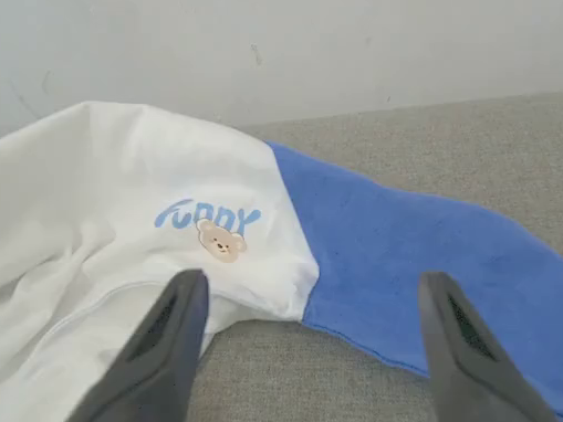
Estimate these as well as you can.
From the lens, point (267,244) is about 10.3 in away.
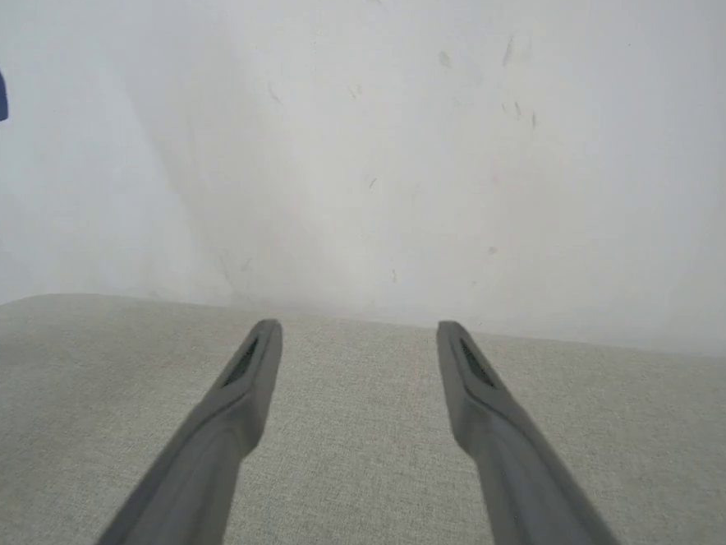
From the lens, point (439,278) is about 21.5 in away.
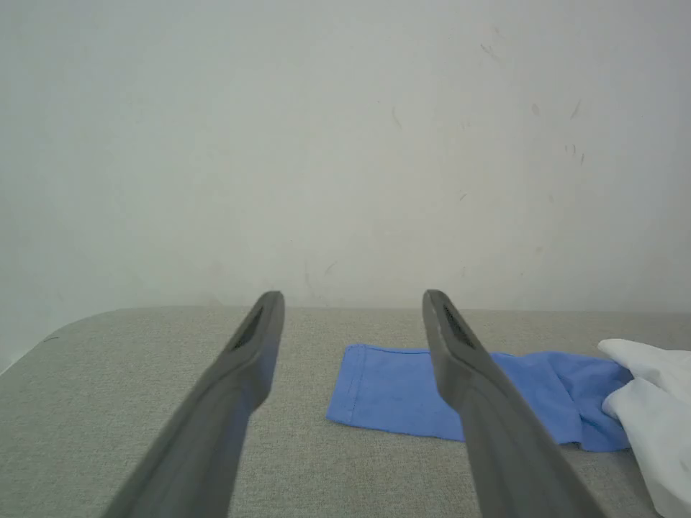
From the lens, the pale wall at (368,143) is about 19.9 in away.
